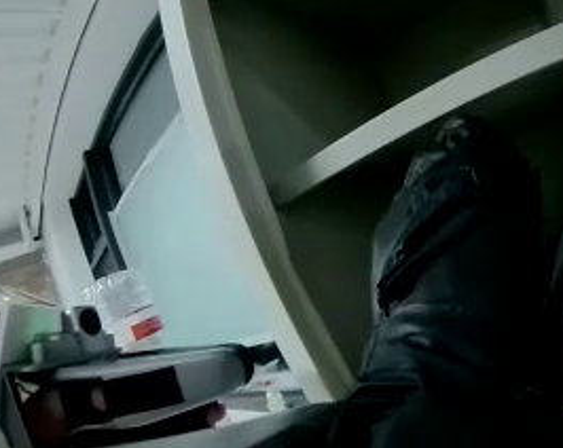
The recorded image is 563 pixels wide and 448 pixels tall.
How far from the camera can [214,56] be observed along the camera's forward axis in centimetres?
26.0

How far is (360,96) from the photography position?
0.464m

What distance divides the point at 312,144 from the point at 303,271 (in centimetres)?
14.5

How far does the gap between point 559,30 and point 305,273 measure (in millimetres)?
260

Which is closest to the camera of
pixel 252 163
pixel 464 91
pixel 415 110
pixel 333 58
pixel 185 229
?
pixel 464 91

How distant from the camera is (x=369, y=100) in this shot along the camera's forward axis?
1.573 feet

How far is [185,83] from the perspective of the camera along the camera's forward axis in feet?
0.850

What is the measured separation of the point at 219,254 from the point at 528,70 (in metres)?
1.638

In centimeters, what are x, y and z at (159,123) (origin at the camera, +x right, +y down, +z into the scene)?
(-77.5, -60.8, 209.6)

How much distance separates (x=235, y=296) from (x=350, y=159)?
4.985 feet

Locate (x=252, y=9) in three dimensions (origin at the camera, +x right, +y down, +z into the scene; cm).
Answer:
(-4.8, -23.7, 34.7)

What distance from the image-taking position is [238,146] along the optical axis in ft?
0.823

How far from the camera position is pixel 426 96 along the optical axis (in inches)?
7.08

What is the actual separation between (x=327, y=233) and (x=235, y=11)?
252mm

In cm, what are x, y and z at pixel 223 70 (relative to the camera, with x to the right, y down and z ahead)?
(-5.2, -12.0, 26.1)

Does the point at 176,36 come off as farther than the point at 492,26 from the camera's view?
No

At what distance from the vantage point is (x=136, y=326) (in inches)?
46.26

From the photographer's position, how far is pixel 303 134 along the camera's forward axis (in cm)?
34.8

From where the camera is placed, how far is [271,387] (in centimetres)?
189.1

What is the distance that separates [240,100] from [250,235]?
0.458 feet

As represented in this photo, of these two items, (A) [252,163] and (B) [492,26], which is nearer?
(A) [252,163]

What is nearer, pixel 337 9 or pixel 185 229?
pixel 337 9

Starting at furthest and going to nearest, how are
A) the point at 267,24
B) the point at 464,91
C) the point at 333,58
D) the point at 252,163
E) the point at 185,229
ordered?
the point at 185,229 > the point at 333,58 > the point at 267,24 > the point at 252,163 > the point at 464,91
